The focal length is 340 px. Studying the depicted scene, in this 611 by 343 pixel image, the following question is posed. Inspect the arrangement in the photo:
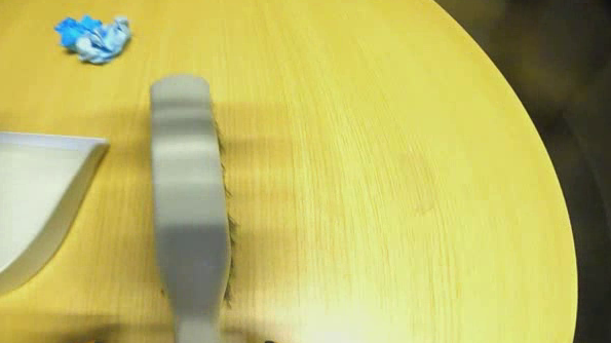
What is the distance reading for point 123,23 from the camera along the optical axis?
0.230 meters

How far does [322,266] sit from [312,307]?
0.096 ft

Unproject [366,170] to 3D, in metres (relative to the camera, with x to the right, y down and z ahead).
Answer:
(0.046, -0.001, 0.241)

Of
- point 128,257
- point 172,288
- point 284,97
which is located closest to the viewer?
point 172,288

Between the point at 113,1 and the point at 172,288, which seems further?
the point at 113,1

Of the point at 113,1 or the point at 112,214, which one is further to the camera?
the point at 113,1

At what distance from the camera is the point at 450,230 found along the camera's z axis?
24.0 centimetres

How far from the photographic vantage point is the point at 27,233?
15.3cm

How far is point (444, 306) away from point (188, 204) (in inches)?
7.83

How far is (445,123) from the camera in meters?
0.296

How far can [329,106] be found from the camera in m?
0.263

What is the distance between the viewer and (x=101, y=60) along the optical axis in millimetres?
226

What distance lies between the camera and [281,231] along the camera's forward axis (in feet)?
0.660

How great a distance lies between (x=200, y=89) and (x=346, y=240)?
0.137 meters

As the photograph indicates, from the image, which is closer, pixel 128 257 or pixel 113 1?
pixel 128 257

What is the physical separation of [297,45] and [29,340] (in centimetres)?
34.7

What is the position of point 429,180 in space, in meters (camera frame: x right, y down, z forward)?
(0.104, 0.004, 0.256)

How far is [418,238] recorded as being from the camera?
0.228 meters

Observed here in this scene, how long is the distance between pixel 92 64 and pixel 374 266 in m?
0.289

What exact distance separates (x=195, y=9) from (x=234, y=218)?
0.834 ft

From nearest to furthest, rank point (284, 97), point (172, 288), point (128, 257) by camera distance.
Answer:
point (172, 288) < point (128, 257) < point (284, 97)

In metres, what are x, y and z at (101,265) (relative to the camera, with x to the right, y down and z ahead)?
(-0.121, 0.064, 0.161)

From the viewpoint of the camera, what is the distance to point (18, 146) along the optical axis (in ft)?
0.586
